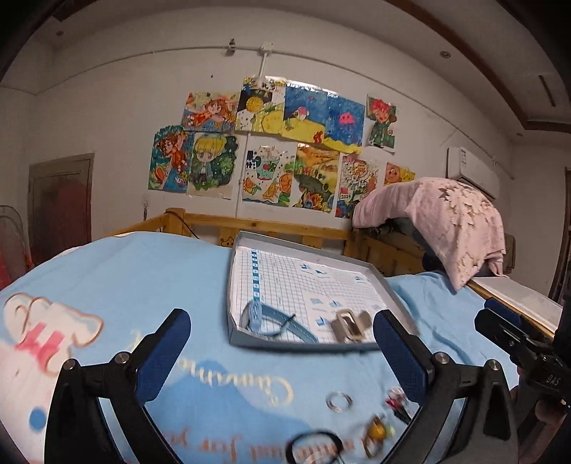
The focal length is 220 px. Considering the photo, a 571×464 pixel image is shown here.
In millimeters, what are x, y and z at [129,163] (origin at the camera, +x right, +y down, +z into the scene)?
(-888, -499, 985)

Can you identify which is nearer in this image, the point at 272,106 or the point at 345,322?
the point at 345,322

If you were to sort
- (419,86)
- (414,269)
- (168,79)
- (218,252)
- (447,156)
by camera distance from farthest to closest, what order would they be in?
1. (447,156)
2. (419,86)
3. (168,79)
4. (414,269)
5. (218,252)

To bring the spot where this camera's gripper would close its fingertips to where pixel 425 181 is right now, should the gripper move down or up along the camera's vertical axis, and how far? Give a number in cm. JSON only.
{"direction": "up", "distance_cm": 29.3}

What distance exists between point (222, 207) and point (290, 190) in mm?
381

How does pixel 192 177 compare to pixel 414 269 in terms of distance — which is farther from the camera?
pixel 192 177

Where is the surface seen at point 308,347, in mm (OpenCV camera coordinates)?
(36, 132, 273)

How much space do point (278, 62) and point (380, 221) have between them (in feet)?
3.561

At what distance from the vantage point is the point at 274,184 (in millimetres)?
1158

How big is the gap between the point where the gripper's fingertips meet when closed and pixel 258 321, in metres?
0.141

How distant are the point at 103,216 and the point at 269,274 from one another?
4.242 ft

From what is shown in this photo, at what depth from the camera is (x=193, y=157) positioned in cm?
104.8

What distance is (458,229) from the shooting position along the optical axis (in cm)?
52.8

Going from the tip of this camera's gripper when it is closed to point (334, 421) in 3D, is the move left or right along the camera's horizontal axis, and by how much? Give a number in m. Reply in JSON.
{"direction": "right", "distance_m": 0.058}

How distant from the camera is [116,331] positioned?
0.573ft

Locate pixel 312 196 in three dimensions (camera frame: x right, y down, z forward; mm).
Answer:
(170, -296, 1206)

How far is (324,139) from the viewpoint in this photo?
3.683 ft

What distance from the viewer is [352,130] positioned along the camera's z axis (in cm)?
112.7

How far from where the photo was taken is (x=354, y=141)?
1.147 m

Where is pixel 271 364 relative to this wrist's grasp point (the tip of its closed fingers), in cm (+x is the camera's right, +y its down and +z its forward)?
(-1.3, 11.1, 11.8)

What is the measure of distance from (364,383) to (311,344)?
3.85 inches

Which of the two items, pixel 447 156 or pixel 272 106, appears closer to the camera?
pixel 272 106

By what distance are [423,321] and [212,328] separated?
415 mm

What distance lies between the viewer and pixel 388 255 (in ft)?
3.249

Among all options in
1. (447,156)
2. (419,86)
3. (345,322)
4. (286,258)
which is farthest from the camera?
(447,156)

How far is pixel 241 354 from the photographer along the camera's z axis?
250mm

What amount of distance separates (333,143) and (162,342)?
128.6cm
